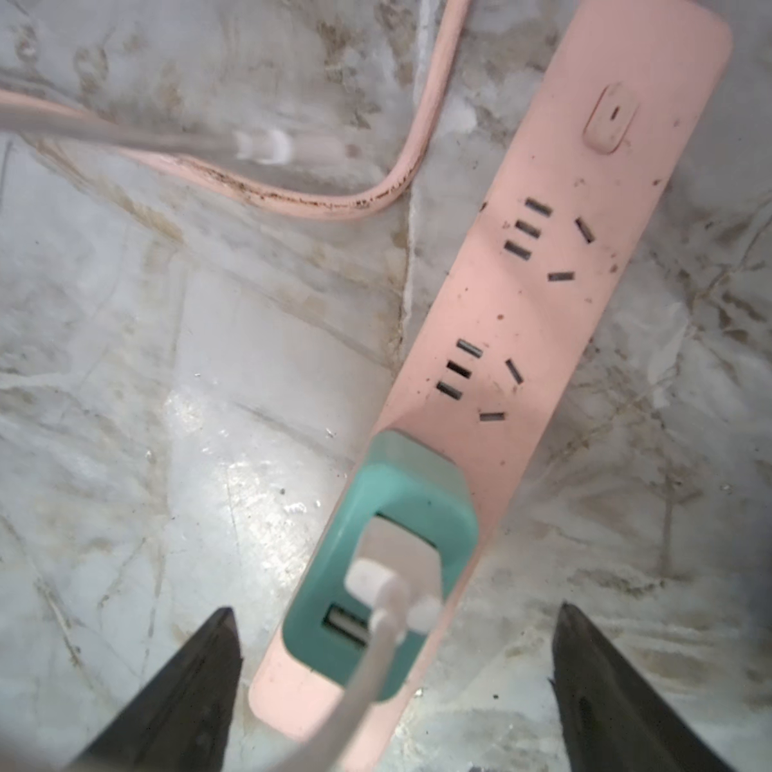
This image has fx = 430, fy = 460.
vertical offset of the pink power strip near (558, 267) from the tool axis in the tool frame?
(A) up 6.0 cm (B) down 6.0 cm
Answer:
A
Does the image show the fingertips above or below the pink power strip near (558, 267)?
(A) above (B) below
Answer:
B
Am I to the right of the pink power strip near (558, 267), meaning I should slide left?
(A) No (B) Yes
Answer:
A
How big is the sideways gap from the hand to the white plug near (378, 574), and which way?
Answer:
left 0.4 cm
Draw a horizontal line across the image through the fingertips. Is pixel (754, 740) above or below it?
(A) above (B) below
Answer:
B
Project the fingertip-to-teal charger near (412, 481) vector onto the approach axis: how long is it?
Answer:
0.8 cm
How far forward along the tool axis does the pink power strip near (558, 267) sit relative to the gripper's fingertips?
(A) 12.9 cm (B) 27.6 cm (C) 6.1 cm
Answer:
C
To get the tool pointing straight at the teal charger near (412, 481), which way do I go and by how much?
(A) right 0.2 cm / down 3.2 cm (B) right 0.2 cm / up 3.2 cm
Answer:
B
